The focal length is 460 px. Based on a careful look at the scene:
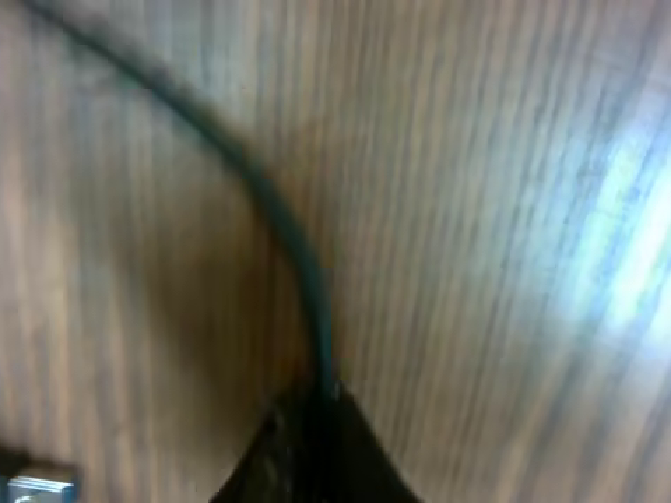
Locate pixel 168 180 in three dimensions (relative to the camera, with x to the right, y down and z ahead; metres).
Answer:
(-0.031, -0.013, 0.083)

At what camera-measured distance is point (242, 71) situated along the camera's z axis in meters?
0.08

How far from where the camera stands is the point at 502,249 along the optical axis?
0.09 m

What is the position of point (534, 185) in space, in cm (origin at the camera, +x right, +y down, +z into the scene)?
(3.5, -1.2, 8.1)

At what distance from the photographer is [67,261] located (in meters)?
0.09

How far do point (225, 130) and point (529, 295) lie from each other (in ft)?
0.21

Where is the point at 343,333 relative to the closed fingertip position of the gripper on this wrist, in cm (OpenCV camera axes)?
(0.4, -1.8, -0.3)

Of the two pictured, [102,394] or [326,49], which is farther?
[102,394]

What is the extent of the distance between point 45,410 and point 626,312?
0.13 metres

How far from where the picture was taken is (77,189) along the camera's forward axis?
8.4cm

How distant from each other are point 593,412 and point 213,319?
0.272 ft

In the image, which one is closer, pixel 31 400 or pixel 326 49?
pixel 326 49

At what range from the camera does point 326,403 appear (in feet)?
0.30

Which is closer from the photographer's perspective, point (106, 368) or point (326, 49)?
point (326, 49)

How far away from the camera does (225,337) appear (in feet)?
0.31

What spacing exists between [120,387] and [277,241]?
0.165 ft

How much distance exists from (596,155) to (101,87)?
0.09 metres

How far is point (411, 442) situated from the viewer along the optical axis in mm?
101

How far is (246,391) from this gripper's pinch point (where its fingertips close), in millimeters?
18

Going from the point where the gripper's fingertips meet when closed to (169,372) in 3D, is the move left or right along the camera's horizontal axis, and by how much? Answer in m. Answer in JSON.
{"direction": "left", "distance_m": 0.034}

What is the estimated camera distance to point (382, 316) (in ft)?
0.30

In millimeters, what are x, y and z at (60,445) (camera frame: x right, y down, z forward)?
(-65, 46, 105)

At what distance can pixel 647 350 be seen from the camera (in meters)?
0.09

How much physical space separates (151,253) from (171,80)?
0.03m

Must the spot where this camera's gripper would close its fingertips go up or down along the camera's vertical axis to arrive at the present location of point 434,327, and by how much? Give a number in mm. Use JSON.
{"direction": "up", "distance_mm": 19}
